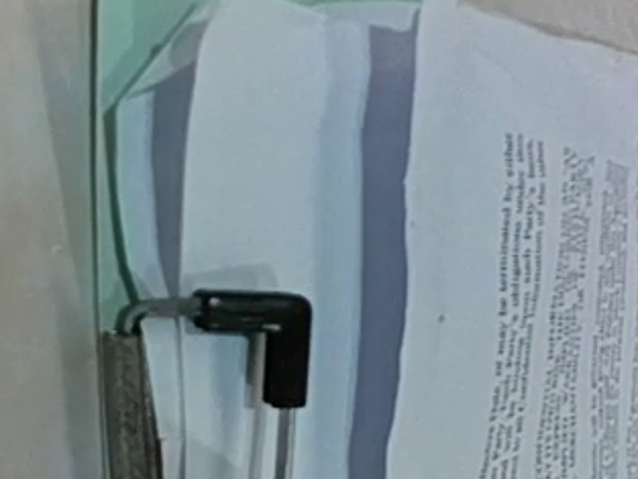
Need the closer of the surface at 533,435 and the surface at 596,74 to the camera.
It looks like the surface at 533,435 is nearer.
the depth at the surface at 539,469?
The camera is 15 centimetres from the surface at 539,469.
I want the depth gap: how far behind the surface at 51,141 is the surface at 441,221?
Looks like 4 centimetres.
